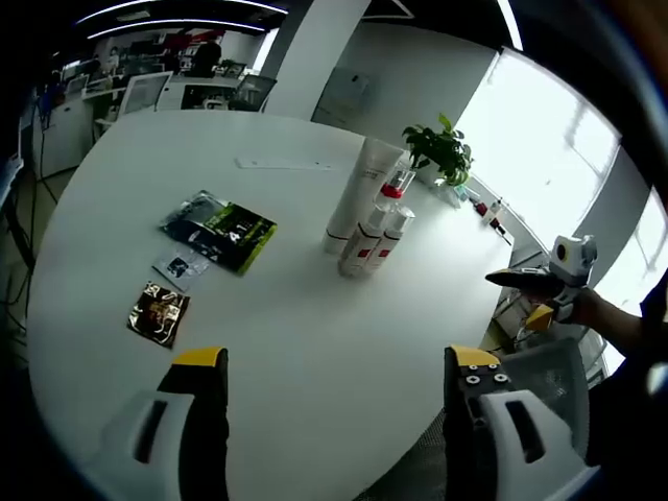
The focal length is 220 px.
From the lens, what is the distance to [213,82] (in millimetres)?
1504

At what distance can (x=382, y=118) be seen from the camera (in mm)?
2537

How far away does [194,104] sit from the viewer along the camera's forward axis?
1.477 metres

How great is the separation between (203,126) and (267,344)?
699 millimetres

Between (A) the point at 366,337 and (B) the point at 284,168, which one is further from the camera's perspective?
(B) the point at 284,168

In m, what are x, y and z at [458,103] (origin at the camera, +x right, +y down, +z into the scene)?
(1.379, -1.684, 1.822)

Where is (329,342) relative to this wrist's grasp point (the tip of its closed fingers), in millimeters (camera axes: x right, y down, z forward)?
(-8, 55, 113)

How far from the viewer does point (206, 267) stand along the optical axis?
236 mm

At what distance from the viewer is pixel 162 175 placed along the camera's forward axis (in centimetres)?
30.7

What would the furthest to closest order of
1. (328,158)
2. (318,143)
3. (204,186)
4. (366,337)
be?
1. (318,143)
2. (328,158)
3. (204,186)
4. (366,337)

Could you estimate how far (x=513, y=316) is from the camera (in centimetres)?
156.9

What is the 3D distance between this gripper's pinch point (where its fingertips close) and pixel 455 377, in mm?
74

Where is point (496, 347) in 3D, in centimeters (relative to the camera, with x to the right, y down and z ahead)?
(144.0, 87.4, 148.3)

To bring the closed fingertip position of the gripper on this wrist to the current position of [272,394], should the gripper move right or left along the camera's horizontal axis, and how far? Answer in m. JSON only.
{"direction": "left", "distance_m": 0.060}

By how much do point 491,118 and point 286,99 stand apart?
96.97 inches

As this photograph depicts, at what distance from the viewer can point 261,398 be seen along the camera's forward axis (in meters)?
0.164

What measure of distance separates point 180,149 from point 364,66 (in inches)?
130.98

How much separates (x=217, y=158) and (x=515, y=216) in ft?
8.168

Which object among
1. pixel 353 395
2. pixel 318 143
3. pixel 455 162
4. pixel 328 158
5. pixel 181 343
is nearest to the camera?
pixel 181 343

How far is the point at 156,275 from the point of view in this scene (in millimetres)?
194

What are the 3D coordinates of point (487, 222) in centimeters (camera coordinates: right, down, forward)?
(90.6, -17.1, 110.5)

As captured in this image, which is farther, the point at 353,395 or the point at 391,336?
the point at 391,336

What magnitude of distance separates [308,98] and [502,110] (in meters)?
2.421

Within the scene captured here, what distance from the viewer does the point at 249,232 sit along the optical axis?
0.305 metres

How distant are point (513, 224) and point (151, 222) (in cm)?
260.8

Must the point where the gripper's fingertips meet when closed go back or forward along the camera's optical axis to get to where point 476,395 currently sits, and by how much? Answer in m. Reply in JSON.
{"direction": "back", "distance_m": 0.070}

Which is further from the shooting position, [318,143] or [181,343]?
[318,143]
